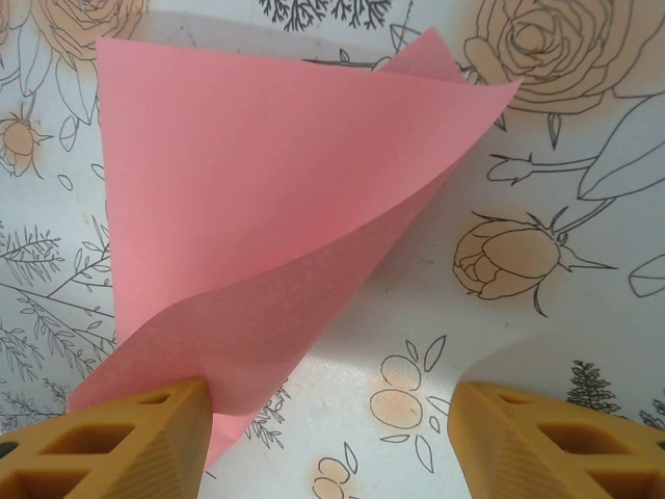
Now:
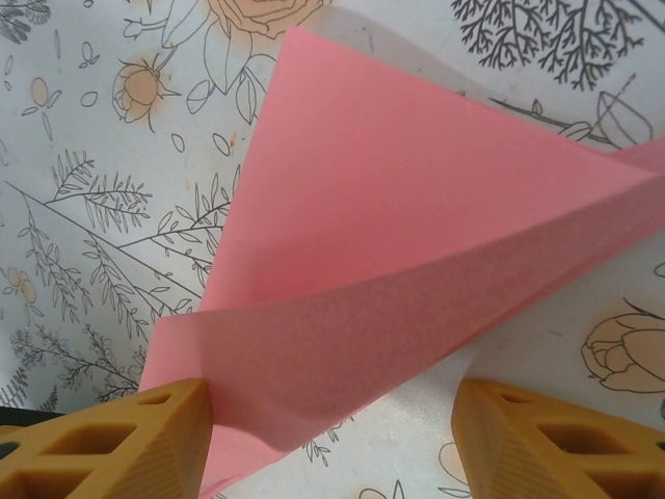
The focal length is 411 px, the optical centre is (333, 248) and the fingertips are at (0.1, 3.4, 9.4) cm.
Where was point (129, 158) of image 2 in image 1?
[30, 209]
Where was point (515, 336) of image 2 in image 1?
[394, 274]
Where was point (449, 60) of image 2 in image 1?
[260, 35]
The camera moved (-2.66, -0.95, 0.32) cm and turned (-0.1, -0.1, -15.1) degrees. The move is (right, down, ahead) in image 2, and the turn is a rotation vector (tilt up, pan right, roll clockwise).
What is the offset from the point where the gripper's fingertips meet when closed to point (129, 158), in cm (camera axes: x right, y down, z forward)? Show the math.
In image 1: (30, 209)
Lens distortion: small
With the camera's turn undone = (30, 209) rotated by (0.1, 0.1, 15.1) degrees = (52, 131)
Parallax in x = 52 - 129 = -77 px
Pixels from centre = 52 - 333 = -281 px
Depth = (focal length × move right - pixels from centre × move ahead) / parallax = (411 × (-2.66) - (-281) × 0.32) / (-77) = (-1093.26 - (-89.92)) / (-77) = -1003.34 / (-77) = 13.0 cm
Right of the camera = (x - centre x) × depth / focal length = (129 - 333) × 13.0 / 411 = -6.5 cm
Down from the camera = (y - centre y) × depth / focal length = (158 - 248) × 13.0 / 411 = -2.8 cm
Offset = (right, down, depth) - fingertips = (-6.5, -2.8, 13.0) - (0.1, 3.4, 9.4) = (-6.6, -6.2, 3.6) cm
Would the fingertips close on that exact spot? no
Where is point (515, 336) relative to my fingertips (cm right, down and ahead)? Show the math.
In image 1: (394, 274)
Lens distortion: small
With the camera's turn undone = (394, 274) rotated by (0.1, 0.1, 15.1) degrees = (386, 288)
Parallax in x = 386 - 515 = -129 px
Pixels from centre = 386 - 333 = 53 px
Depth = (focal length × move right - pixels from centre × move ahead) / parallax = (411 × (-2.66) - 53 × 0.32) / (-129) = (-1093.26 - 16.96) / (-129) = -1110.22 / (-129) = 8.6 cm
Right of the camera = (x - centre x) × depth / focal length = (515 - 333) × 8.6 / 411 = 3.8 cm
Down from the camera = (y - centre y) × depth / focal length = (336 - 248) × 8.6 / 411 = 1.8 cm
Offset = (right, down, depth) - fingertips = (3.8, 1.8, 8.6) - (0.1, 3.4, 9.4) = (3.7, -1.6, -0.8) cm
Would the fingertips close on that exact spot? maybe
